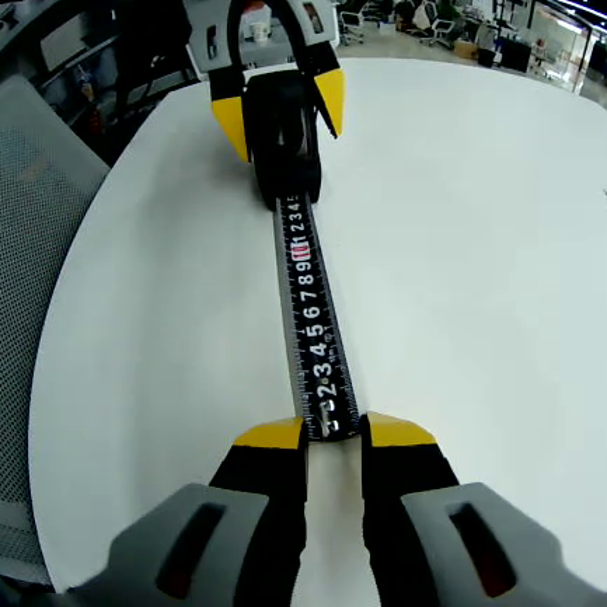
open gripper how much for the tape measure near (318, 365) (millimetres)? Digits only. 25
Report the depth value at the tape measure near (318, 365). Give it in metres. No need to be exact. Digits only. 0.13
